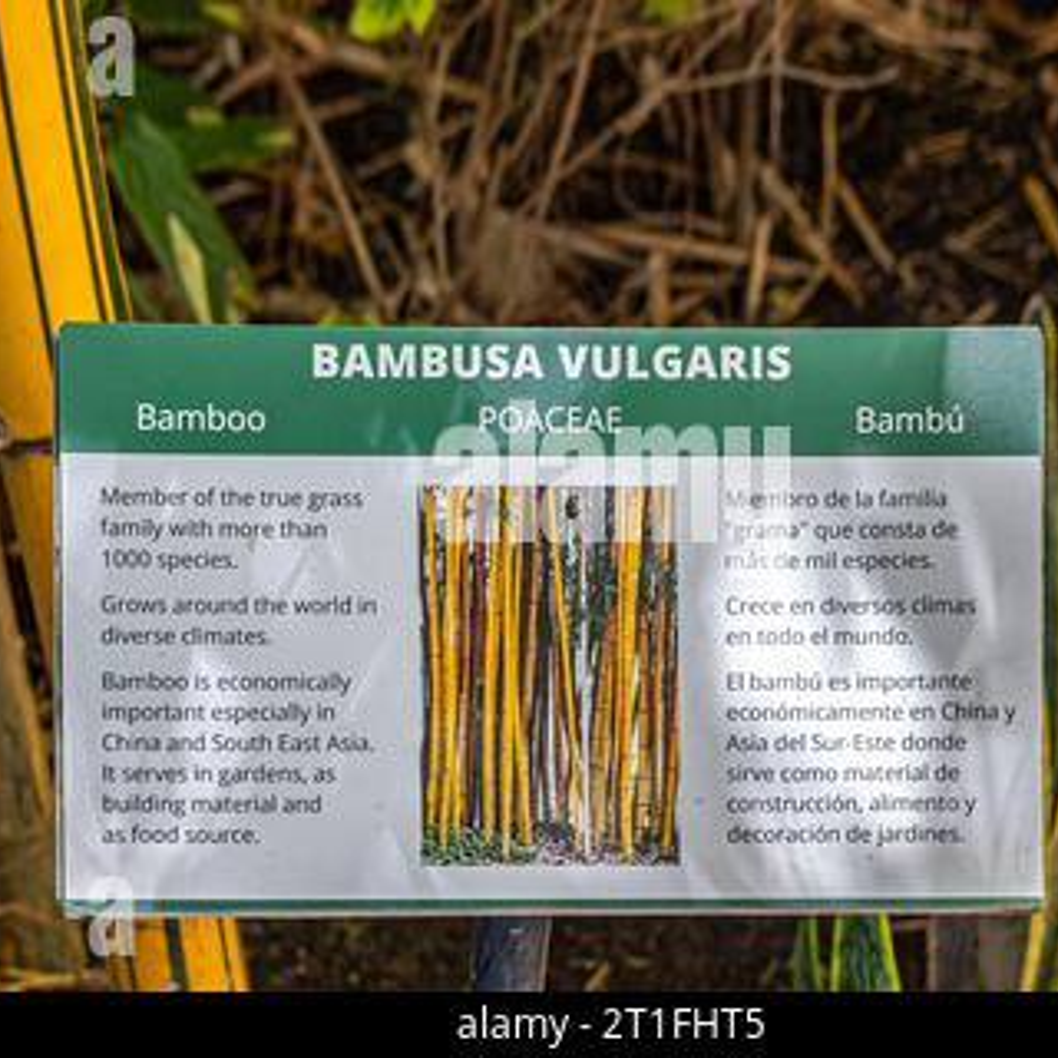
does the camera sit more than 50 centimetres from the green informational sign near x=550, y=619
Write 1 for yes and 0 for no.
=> 1
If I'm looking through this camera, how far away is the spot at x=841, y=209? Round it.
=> 113 centimetres
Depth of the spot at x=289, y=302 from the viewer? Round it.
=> 111 centimetres
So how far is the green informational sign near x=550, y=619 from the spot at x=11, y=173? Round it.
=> 21 centimetres
